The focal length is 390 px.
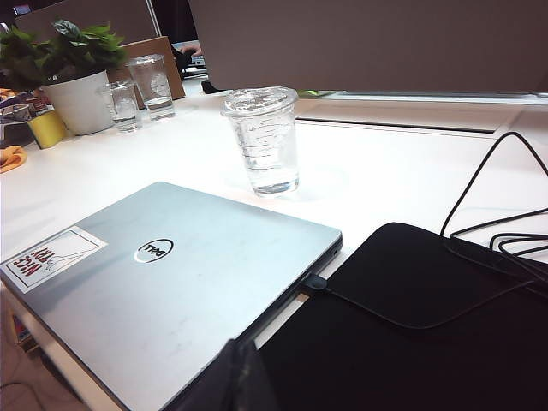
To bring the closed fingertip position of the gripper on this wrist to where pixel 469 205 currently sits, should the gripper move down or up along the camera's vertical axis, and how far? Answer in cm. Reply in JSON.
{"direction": "up", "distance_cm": 3.6}

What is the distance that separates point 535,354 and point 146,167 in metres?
0.62

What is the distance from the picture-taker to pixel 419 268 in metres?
0.33

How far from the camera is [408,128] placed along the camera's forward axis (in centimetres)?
62.2

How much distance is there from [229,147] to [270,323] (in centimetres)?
45.2

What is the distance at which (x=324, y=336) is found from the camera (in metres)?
0.28

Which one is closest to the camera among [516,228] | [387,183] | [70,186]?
[516,228]

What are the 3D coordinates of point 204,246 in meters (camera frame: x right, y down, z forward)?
(-0.075, 0.042, 0.391)

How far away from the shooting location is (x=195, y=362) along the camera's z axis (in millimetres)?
267

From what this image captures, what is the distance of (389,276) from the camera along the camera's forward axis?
0.32 meters

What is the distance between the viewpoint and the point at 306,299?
323 millimetres

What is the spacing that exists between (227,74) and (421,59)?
1.743 ft

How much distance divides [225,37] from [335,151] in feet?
1.79

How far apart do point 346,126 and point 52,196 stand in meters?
0.51

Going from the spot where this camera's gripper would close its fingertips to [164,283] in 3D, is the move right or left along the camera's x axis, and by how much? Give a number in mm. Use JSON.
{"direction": "left", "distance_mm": 93}

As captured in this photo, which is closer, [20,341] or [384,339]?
[384,339]

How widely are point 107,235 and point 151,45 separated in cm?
80.4

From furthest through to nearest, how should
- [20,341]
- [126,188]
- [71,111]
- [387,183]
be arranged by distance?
[20,341] > [71,111] > [126,188] > [387,183]

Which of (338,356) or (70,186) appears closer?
(338,356)

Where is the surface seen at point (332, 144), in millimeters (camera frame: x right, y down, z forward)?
(86, -96, 626)

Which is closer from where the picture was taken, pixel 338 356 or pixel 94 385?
pixel 338 356

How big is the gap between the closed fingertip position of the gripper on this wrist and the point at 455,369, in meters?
0.20

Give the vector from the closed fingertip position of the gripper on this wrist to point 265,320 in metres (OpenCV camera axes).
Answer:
(-0.001, 0.053, 0.205)

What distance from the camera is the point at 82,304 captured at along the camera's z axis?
346 millimetres

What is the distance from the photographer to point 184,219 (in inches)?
17.65

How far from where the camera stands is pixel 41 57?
0.87m

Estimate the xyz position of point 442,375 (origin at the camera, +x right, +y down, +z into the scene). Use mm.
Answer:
(100, 105, 240)
